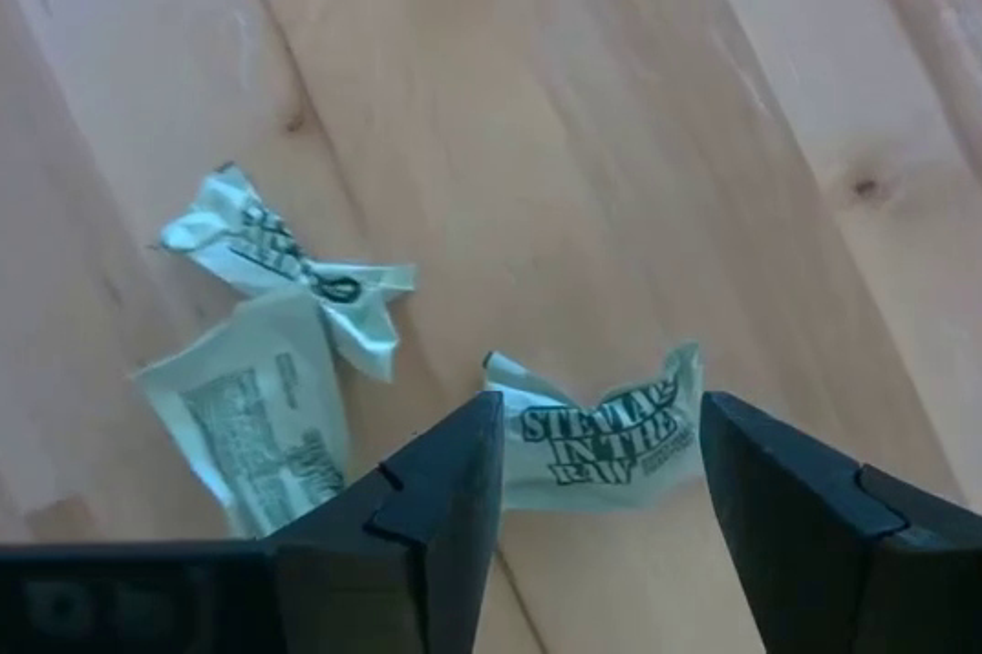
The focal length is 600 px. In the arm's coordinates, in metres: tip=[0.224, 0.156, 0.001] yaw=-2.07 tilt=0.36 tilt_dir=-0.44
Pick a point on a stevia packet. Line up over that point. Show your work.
Stevia packet: at (597, 432)
Where the gripper would land: (616, 417)
Offset right in the image ≈ -0.004 m
Offset up in the image ≈ -0.003 m
Image right, in the arm's axes = (cos(yaw), sin(yaw)) = (cos(-2.07), sin(-2.07)) = (-0.479, -0.878)
Image up, in the arm's axes = (-sin(yaw), cos(yaw)) = (0.878, -0.479)
Move = offset right × image right + offset up × image up = -0.004 × (-0.479, -0.878) + (-0.003) × (0.878, -0.479) = (-0.001, 0.005) m
Goal = tip + move = (0.224, 0.156) + (-0.001, 0.005) = (0.223, 0.161) m
Length of the move = √((-0.001)² + 0.005²) = 0.005 m
Lined up before moving (within 0.02 m)? 0.005 < 0.02, so yes
